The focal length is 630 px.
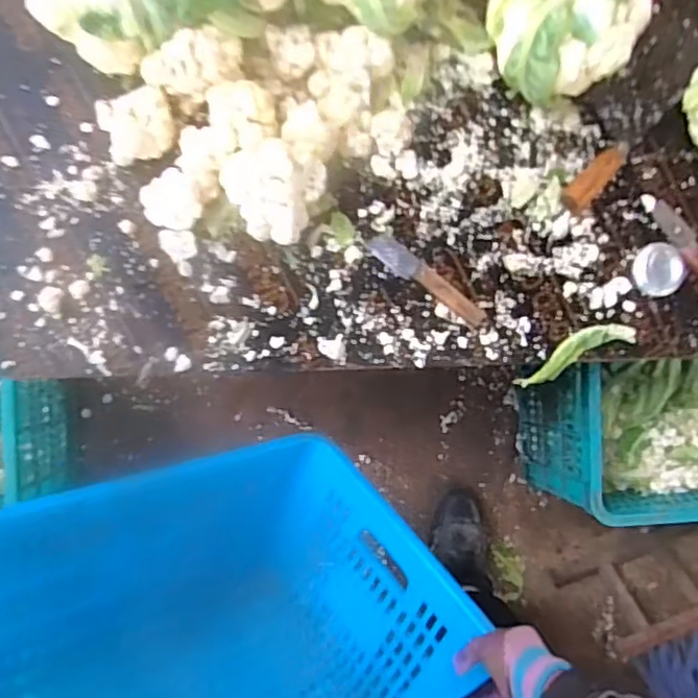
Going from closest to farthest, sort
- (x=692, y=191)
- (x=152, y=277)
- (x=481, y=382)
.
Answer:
(x=152, y=277) → (x=692, y=191) → (x=481, y=382)

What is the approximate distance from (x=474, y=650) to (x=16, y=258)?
660 millimetres

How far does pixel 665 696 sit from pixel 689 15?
978 mm

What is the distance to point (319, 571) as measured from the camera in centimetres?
82.8

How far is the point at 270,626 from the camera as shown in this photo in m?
0.821

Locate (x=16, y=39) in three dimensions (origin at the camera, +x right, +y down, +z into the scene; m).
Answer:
(-0.385, -0.354, 0.755)

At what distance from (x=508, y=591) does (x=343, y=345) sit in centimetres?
70.2

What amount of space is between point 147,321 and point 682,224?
2.291 feet

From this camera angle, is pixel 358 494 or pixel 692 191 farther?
pixel 692 191

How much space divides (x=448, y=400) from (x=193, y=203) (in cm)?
63.5

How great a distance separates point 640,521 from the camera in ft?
3.160

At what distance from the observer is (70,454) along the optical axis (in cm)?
107.2

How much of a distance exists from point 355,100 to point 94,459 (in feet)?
2.462

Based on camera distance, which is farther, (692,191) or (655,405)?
(655,405)

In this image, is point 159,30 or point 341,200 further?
point 341,200

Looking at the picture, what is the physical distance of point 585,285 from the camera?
83.2 centimetres

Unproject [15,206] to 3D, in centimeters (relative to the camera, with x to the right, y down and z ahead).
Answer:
(-38.7, -16.3, 73.8)

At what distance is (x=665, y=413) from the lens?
1063 mm

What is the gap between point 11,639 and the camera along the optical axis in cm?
66.8

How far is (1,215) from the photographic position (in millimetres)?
739

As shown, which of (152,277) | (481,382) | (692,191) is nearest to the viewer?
(152,277)

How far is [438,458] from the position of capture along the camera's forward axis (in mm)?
1168

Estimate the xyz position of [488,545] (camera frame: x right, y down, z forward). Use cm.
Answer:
(27.0, 38.2, 119.6)
